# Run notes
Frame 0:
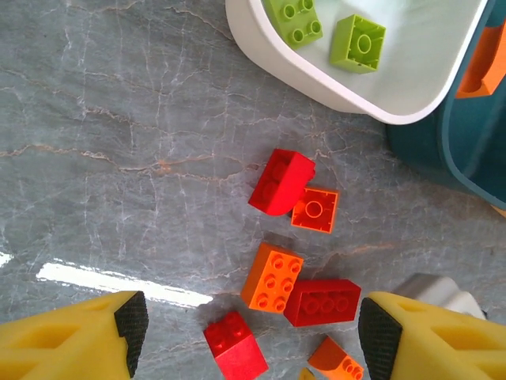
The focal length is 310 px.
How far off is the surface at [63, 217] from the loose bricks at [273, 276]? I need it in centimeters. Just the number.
14.9
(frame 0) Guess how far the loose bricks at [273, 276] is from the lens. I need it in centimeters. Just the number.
23.6
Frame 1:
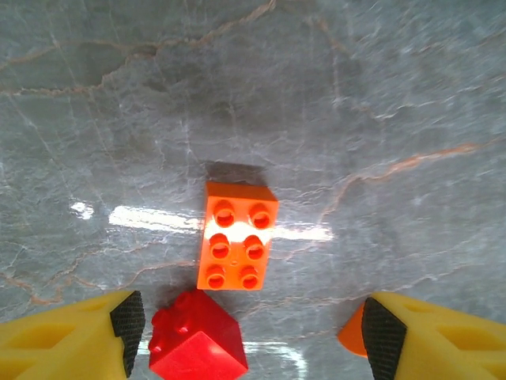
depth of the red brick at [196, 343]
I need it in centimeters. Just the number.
14.2
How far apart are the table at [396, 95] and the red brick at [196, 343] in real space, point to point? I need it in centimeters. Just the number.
15.2
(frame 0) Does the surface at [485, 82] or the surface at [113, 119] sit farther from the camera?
surface at [485, 82]
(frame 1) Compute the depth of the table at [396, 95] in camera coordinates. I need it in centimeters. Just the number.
15.2
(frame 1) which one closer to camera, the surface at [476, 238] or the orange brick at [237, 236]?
orange brick at [237, 236]
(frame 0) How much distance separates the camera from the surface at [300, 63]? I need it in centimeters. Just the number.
16.4
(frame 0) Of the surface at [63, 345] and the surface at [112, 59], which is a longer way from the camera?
surface at [112, 59]
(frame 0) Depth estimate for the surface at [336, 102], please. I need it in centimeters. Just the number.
20.6
